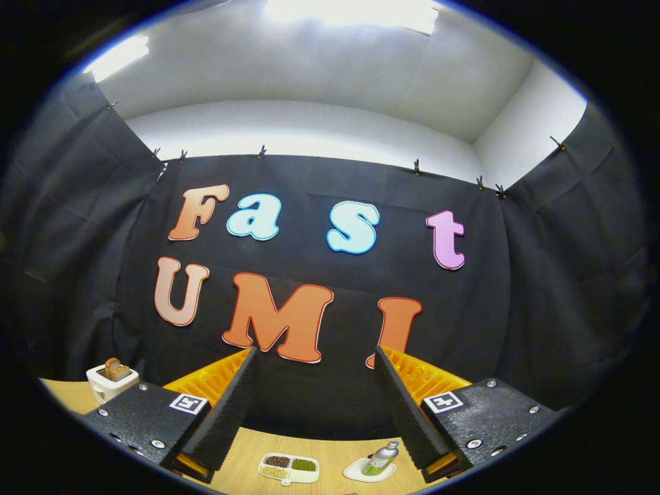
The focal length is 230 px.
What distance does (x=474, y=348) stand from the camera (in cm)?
58.5

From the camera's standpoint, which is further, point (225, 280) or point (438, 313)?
point (225, 280)

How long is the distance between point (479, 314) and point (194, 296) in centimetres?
103.4

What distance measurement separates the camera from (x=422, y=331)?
631mm

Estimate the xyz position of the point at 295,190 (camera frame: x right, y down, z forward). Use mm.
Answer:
(-135, -258, 859)

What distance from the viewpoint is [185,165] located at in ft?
3.304

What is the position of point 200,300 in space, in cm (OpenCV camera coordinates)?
(-47.1, 21.6, 70.3)

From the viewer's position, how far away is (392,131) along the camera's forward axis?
4.450 ft

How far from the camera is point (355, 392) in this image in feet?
1.879

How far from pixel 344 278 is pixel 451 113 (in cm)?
164.5

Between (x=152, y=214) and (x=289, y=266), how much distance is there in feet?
2.645

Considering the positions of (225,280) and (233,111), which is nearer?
(225,280)

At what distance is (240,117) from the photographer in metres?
1.316

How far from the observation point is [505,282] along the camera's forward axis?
65.7 centimetres

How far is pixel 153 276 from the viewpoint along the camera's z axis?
75.5 cm

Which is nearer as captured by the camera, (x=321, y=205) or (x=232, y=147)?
(x=321, y=205)

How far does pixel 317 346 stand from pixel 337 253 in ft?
1.159
